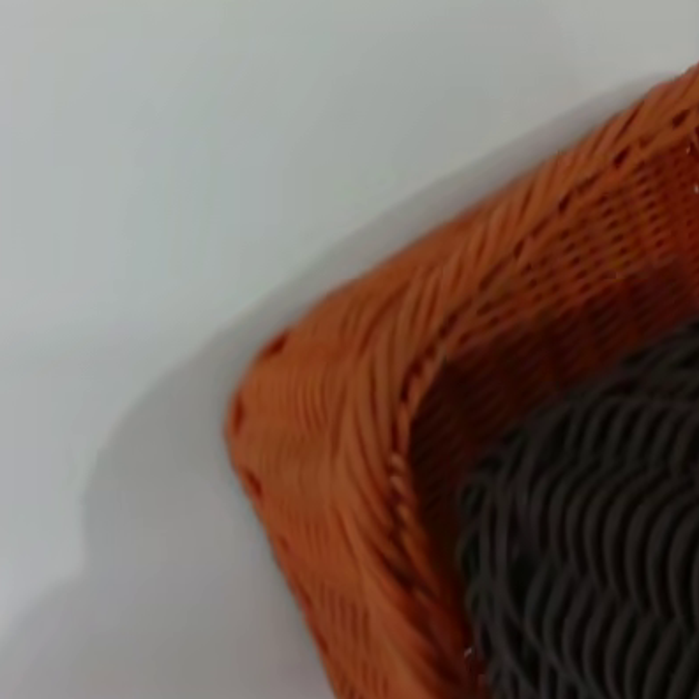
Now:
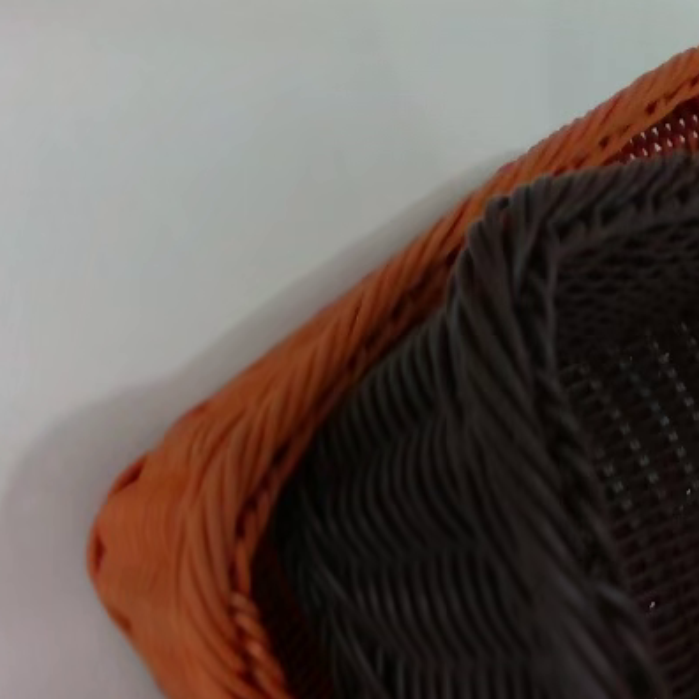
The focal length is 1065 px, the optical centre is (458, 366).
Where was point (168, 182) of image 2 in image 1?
[335, 58]
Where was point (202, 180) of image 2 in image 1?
[366, 61]
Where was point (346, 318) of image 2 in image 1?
[515, 202]
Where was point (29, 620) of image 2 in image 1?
[165, 474]
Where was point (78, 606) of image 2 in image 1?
[211, 468]
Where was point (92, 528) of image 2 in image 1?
[233, 396]
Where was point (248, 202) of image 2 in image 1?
[407, 89]
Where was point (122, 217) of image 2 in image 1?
[289, 88]
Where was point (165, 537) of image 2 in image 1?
[320, 397]
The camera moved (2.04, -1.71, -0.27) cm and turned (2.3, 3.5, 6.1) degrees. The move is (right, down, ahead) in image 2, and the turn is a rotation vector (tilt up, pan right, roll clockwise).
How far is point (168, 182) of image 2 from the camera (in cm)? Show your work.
Same point in image 1: (335, 58)
Lens distortion: small
Corrected for the turn = (335, 58) rotated by (-2.3, -3.5, -6.1) degrees = (240, 119)
Shift in x = 240 − 168 = 72 px
Pixels from centre = 240 − 458 = -218 px
Depth = (focal length × move right − pixels from centre × move ahead) ÷ shift = (1065 × 2.04 − (-218) × (-0.27)) ÷ 72 = (2172.6 − 58.86) ÷ 72 = 2113.74 ÷ 72 = 29.4 cm
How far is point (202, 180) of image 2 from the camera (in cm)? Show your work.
Same point in image 1: (366, 61)
Lens distortion: small
Corrected for the turn = (366, 61) rotated by (-2.3, -3.5, -6.1) degrees = (272, 119)
Shift in x = 272 − 202 = 70 px
Pixels from centre = 272 − 458 = -186 px
Depth = (focal length × move right − pixels from centre × move ahead) ÷ shift = (1065 × 2.04 − (-186) × (-0.27)) ÷ 70 = (2172.6 − 50.22) ÷ 70 = 2122.38 ÷ 70 = 30.3 cm
